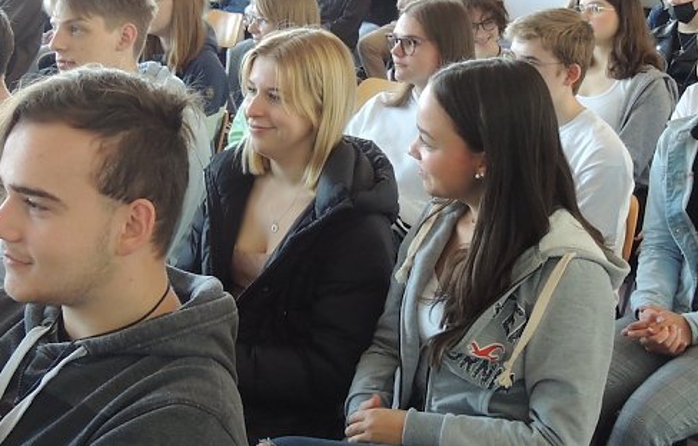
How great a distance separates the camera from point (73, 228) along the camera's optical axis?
1315 mm

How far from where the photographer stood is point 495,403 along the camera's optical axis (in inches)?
72.8

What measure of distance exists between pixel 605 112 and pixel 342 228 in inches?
79.9

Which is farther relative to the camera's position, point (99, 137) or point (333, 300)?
point (333, 300)

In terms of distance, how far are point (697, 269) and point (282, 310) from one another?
107cm

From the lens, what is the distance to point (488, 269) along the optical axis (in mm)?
1870

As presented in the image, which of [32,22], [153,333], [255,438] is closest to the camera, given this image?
[153,333]

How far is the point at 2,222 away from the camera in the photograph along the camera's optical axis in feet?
4.32

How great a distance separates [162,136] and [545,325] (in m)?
0.70

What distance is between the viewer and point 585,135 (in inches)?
120

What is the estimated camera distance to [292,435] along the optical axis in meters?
2.13

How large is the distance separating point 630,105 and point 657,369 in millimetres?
1569

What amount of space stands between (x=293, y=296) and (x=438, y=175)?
385mm

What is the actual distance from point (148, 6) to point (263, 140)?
1004 millimetres

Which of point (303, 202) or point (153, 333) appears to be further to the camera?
point (303, 202)

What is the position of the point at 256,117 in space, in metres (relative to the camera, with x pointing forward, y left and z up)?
(2.32, 0.18, 0.20)

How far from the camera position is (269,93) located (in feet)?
7.66

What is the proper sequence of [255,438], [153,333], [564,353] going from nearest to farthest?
[153,333] < [564,353] < [255,438]

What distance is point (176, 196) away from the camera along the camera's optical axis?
1.40 metres

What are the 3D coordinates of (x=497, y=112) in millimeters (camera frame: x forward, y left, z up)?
(1889, -233, 175)

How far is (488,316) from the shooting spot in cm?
186

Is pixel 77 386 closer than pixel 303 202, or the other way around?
pixel 77 386

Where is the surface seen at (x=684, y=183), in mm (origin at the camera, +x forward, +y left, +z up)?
(2794, -779, 92)
